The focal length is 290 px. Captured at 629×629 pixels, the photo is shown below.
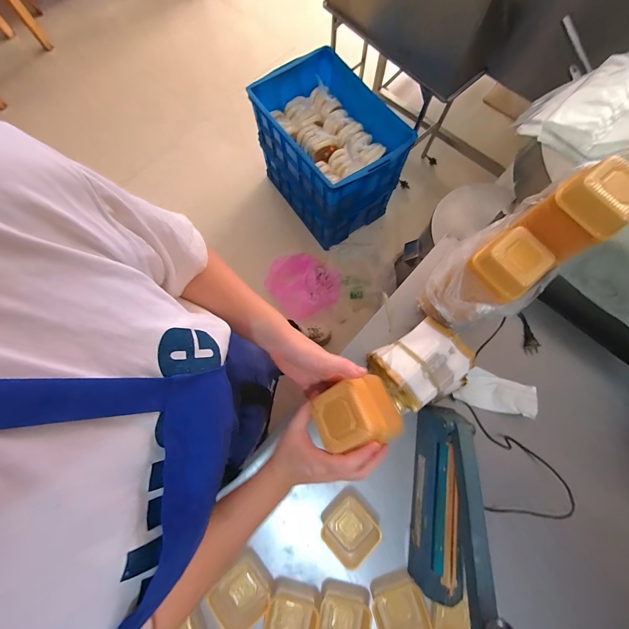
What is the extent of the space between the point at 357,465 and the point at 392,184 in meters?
1.274

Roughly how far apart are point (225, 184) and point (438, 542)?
1859 mm

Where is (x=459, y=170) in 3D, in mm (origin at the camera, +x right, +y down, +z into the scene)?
(821, -818, 1619)

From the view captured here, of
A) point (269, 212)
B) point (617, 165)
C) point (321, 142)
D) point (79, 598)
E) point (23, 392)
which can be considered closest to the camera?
point (23, 392)

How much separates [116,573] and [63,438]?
10.3 centimetres

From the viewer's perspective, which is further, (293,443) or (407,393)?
(407,393)

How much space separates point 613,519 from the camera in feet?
2.081

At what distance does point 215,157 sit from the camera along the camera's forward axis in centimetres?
175.3

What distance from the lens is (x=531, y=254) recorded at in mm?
406

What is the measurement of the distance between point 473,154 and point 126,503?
1953mm

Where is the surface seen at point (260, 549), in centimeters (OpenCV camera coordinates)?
(-9.8, 42.9, 52.3)

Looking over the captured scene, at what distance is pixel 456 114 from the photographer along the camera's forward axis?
194.3 centimetres

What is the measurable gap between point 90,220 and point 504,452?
0.744m

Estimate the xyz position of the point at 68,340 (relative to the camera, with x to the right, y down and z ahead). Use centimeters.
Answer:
(-14.4, 1.5, 16.7)

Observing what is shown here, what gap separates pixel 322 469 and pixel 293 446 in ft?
0.162

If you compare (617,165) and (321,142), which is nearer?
(617,165)

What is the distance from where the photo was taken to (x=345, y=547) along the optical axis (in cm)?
53.1

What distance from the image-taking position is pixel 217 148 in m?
1.751

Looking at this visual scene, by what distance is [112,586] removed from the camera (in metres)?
0.184

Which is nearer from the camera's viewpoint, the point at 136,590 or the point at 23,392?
the point at 23,392

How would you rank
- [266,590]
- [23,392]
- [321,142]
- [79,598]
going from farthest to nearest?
[321,142], [266,590], [79,598], [23,392]

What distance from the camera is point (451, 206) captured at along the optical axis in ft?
3.410

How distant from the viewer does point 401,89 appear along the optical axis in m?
1.734
